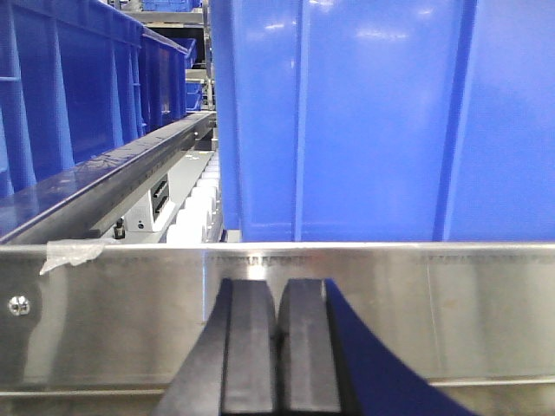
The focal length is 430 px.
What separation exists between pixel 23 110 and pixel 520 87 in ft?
0.982

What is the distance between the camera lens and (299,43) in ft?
0.640

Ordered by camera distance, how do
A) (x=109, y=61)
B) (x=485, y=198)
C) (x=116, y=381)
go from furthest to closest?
1. (x=109, y=61)
2. (x=485, y=198)
3. (x=116, y=381)

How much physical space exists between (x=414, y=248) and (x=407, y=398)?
150mm

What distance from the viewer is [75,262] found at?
19.4 centimetres

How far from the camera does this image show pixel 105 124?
440mm

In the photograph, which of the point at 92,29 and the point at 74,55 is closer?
the point at 74,55

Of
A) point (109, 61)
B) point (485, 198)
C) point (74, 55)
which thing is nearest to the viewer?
point (485, 198)

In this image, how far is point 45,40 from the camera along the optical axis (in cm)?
31.8

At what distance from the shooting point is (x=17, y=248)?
0.192 m

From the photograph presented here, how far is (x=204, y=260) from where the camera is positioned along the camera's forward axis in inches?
7.96

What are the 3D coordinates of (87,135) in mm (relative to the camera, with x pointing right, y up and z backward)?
(-173, 52, -393)

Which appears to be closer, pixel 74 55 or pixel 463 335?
pixel 463 335

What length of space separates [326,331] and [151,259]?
12.6 centimetres

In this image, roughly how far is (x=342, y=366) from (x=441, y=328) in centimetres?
14.7

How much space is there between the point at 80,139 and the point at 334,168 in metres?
0.258

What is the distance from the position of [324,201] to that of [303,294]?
0.122 meters

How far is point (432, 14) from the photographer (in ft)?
0.637

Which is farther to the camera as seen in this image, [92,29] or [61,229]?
[92,29]

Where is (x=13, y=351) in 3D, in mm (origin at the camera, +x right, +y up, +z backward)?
(-117, -70, -192)

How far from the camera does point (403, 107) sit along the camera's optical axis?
20.8 centimetres

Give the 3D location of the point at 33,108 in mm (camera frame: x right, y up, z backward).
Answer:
(-173, 60, -307)

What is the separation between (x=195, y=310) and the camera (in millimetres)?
202
